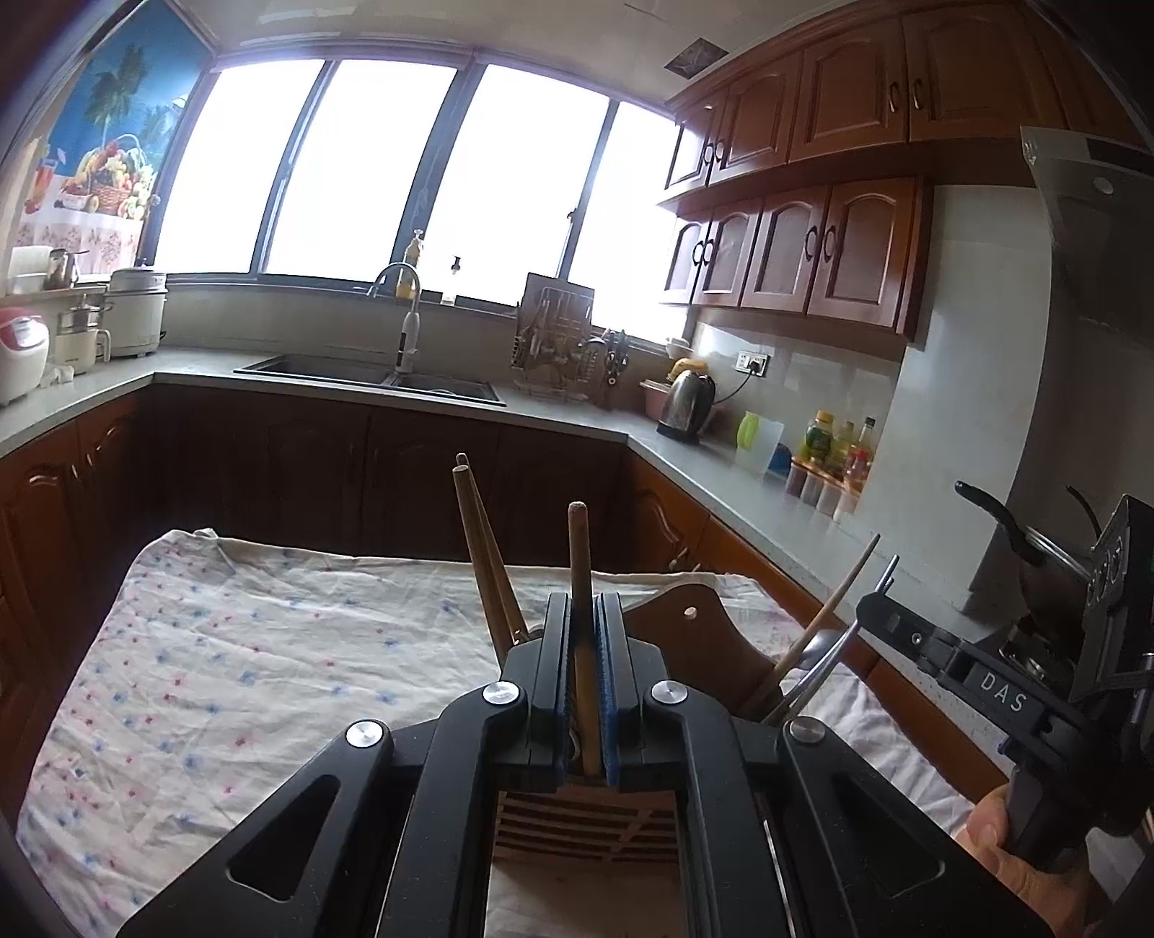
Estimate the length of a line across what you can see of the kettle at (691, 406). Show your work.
Actual size: about 15.0 cm
Edges: (667, 397), (708, 413)
Apparent size = sqrt((708 - 667)^2 + (413 - 397)^2) = 44 px
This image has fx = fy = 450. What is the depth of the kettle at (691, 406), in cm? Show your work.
Distance from the camera = focal length * actual size / apparent size = 450 * 15.0 / 44 = 153.4 cm
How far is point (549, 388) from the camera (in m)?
1.61
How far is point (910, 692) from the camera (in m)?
0.41
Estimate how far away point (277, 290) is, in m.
1.26
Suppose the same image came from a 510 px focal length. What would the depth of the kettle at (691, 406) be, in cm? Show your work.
Distance from the camera = focal length * actual size / apparent size = 510 * 15.0 / 44 = 173.9 cm
